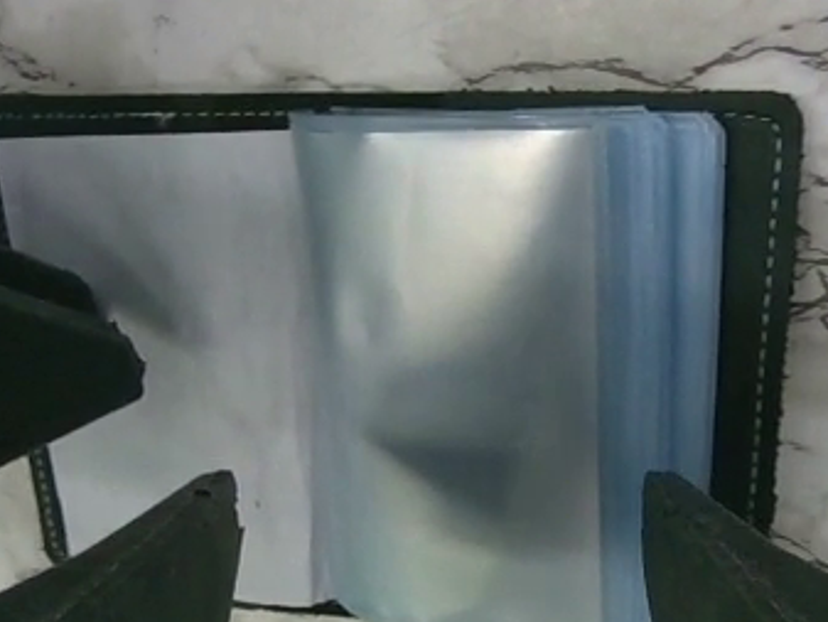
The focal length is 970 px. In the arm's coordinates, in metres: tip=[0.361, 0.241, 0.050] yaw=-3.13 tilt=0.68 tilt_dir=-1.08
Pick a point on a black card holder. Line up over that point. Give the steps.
Black card holder: pixel (765, 129)
Going straight down, the gripper lands at: (483, 449)
Gap right in the image ≈ 0.044 m
Gap up in the image ≈ 0.053 m
Image right, in the arm's axes = (cos(yaw), sin(yaw)) = (cos(-3.13), sin(-3.13)) = (-1.000, -0.012)
Image up, in the arm's axes = (-sin(yaw), cos(yaw)) = (0.012, -1.000)
Move = gap right × image right + gap up × image up = 0.044 × (-1.000, -0.012) + 0.053 × (0.012, -1.000) = (-0.043, -0.054) m
Target = tip + move = (0.361, 0.241) + (-0.043, -0.054) = (0.318, 0.187) m
Distance to move = √((-0.043)² + (-0.054)²) = 0.069 m
Already lined up (within 0.02 m)? 0.069 ≥ 0.02, so no
